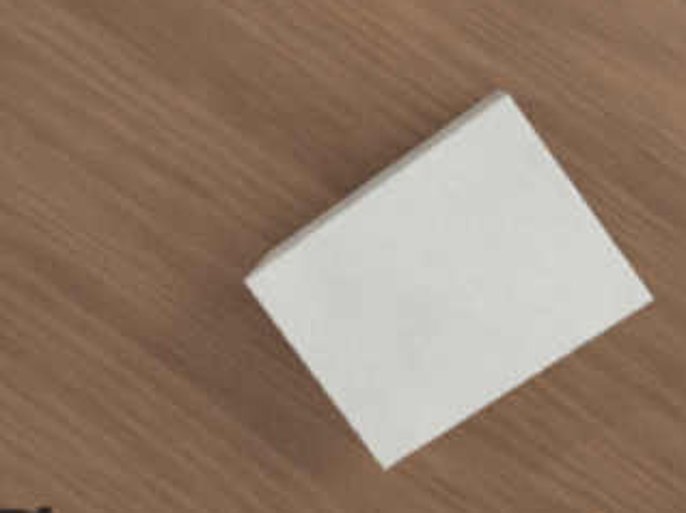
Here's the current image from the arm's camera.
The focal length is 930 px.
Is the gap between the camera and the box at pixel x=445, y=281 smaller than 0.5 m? yes
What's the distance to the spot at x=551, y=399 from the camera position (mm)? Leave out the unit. 319
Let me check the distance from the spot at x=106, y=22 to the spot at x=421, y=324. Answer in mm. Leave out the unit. 146
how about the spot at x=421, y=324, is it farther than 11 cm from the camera yes
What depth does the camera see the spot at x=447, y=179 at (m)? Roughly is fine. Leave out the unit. 0.27
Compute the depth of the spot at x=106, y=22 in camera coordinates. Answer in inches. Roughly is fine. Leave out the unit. 12
